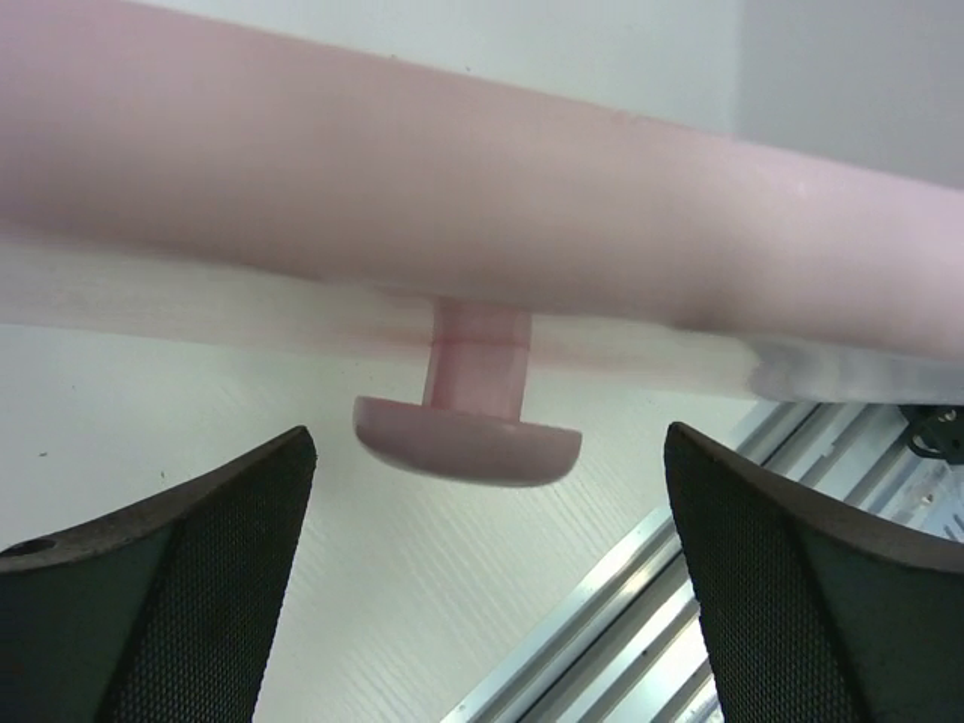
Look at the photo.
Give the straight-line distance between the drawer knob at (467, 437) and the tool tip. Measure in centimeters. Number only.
2.6
